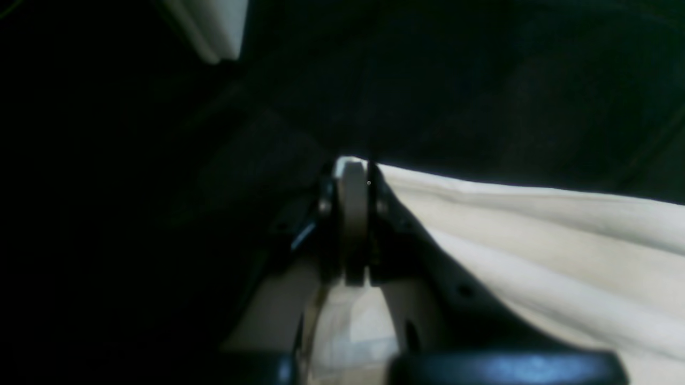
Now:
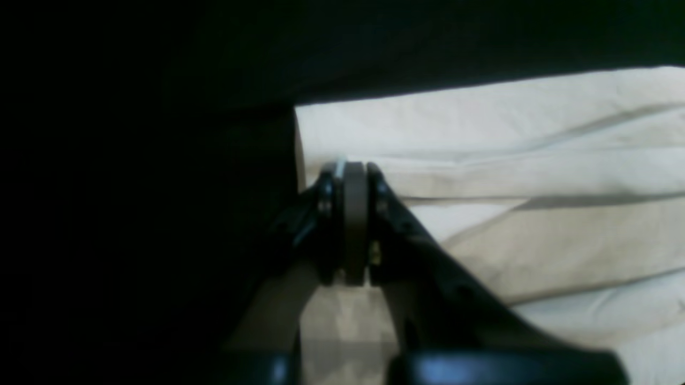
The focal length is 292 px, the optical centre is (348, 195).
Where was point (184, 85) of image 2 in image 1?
[172, 307]
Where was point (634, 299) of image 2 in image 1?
out of view
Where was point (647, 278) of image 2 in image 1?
out of view
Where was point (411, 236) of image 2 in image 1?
on the gripper
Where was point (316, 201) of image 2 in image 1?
on the gripper
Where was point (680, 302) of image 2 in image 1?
out of view
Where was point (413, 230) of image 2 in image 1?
on the gripper
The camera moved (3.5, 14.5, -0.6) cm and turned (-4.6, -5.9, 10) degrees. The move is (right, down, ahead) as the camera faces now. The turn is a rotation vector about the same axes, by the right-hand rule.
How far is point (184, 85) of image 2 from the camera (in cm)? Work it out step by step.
Same point in image 1: (172, 307)
Lens distortion: small
With the camera's turn undone = (172, 307) rotated by (4.6, 5.9, -10) degrees = (233, 300)
Shift in y = 300 - 85 = 215 px
Pixels from centre = 300 - 195 = 105 px
Depth = (focal length * move down - pixels from centre * move ahead) / shift = (292 * 14.5 - 105 * (-0.6)) / 215 = (4234 - (-63)) / 215 = 4297 / 215 = 20.0 cm
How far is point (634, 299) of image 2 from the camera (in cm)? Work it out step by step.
Same point in image 1: out of view, so can't triangulate
Depth by eye: about 17.4 cm
